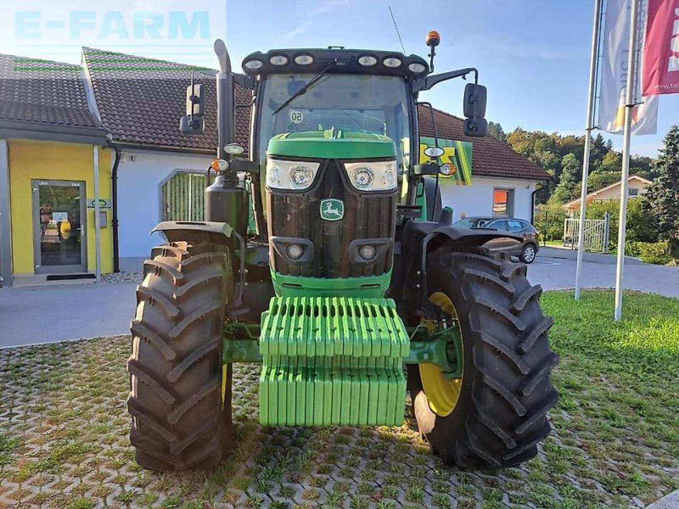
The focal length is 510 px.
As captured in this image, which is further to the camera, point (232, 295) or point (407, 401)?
point (407, 401)

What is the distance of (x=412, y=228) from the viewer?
3.79m

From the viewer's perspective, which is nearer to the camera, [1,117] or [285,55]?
[285,55]

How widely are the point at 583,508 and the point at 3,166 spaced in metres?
10.9

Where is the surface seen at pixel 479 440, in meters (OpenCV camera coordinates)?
(0.80, 1.06, 2.92)

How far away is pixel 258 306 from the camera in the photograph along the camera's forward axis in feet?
12.7

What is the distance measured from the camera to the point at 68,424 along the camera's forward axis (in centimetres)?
383

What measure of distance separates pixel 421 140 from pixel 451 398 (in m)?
2.39

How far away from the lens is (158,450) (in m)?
2.79

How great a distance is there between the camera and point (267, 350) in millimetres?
2553

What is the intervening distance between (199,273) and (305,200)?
759 mm

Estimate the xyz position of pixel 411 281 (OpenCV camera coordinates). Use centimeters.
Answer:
(54, 20, 381)

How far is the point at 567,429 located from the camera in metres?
4.00

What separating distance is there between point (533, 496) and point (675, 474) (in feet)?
3.68

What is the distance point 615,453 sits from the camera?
364 centimetres

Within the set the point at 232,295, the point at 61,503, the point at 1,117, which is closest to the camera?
the point at 61,503

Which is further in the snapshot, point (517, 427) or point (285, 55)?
point (285, 55)

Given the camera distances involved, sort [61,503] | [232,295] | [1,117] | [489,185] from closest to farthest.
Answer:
[61,503] → [232,295] → [1,117] → [489,185]

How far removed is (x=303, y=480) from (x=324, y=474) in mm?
148

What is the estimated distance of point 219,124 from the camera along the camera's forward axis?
396 cm

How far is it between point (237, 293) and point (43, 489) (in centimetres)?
157

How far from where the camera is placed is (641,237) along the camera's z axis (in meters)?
24.9

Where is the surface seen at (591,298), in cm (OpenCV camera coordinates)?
(501, 87, 1022)
